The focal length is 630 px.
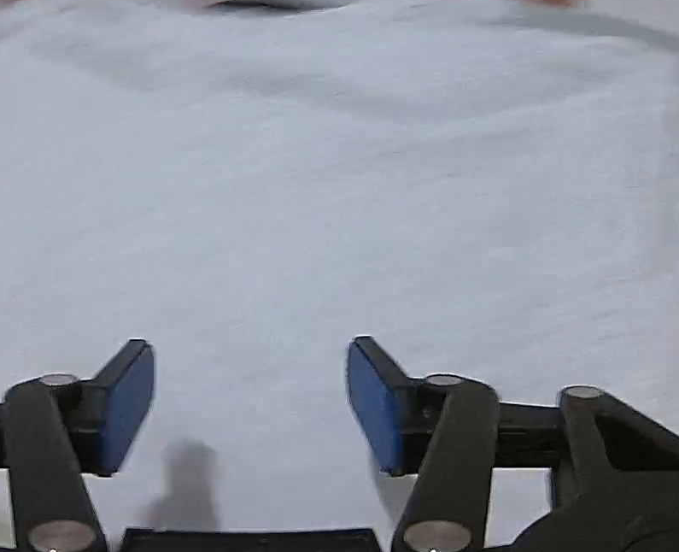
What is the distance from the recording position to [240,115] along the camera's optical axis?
301 millimetres

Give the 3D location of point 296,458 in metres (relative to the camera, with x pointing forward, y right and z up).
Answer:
(0.192, -0.012, -0.057)

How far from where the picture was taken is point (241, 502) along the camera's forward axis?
0.599ft

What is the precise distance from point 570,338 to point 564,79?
0.507 feet

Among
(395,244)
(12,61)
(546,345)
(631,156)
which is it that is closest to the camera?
(546,345)

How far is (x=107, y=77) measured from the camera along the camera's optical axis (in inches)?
13.15

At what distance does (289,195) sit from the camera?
26.6cm

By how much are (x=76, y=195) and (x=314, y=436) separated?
0.16 m

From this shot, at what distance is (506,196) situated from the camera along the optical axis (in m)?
0.26

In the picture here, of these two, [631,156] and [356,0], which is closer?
[631,156]

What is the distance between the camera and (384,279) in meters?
0.24

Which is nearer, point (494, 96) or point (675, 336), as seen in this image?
point (675, 336)

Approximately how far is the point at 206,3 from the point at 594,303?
1.028 ft

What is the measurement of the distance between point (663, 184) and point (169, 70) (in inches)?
10.67

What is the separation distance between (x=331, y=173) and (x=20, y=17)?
0.977 feet

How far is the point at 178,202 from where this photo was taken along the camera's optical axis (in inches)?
10.37

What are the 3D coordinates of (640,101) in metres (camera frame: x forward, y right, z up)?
(0.313, 0.169, 0.090)

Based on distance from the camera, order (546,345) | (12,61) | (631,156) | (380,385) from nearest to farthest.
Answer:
(380,385)
(546,345)
(631,156)
(12,61)

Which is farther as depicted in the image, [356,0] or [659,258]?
[356,0]

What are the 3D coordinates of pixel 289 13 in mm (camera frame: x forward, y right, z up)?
(380, -29, 167)

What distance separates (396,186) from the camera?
0.27m

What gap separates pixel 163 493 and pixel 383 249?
0.405 feet

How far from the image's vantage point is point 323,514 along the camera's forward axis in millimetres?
180
